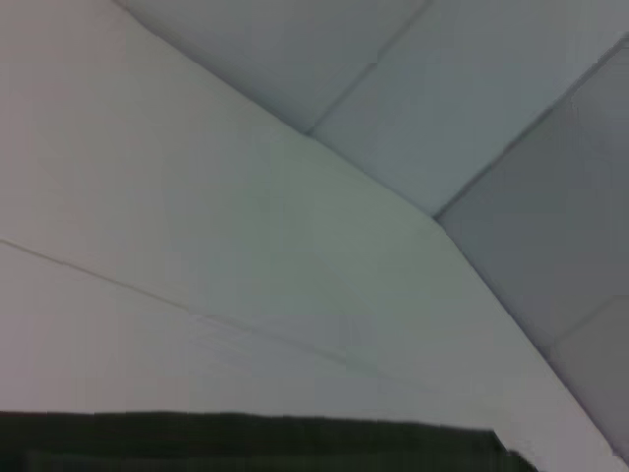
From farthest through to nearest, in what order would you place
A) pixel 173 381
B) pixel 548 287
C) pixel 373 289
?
pixel 548 287
pixel 373 289
pixel 173 381

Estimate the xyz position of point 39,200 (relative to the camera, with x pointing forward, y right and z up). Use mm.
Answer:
(380, -168, 25)

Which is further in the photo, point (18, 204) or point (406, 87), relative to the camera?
point (406, 87)

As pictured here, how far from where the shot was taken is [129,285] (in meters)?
0.375

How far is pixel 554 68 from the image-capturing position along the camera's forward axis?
3.641ft

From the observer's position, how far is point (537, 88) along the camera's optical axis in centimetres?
112.8

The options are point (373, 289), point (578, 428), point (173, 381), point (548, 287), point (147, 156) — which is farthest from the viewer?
point (548, 287)

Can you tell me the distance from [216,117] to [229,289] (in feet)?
1.205

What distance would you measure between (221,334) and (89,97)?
27.7 centimetres

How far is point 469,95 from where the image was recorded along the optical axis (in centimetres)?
110.1

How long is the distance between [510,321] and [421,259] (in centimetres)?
23.0

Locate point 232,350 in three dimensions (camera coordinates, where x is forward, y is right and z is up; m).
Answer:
(0.398, -0.050, -0.073)

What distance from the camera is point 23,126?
43.3 cm

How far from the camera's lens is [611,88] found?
1097 mm

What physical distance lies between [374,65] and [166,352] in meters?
0.777

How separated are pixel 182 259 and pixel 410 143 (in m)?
0.772

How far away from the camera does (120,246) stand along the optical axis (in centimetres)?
40.1

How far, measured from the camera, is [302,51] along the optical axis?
96.0 cm

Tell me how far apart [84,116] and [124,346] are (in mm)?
259

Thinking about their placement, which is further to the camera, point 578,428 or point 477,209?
point 477,209

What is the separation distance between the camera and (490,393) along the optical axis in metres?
0.690

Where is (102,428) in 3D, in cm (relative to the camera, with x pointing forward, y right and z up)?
(27.8, -9.4, -8.7)

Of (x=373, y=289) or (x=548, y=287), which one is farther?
(x=548, y=287)
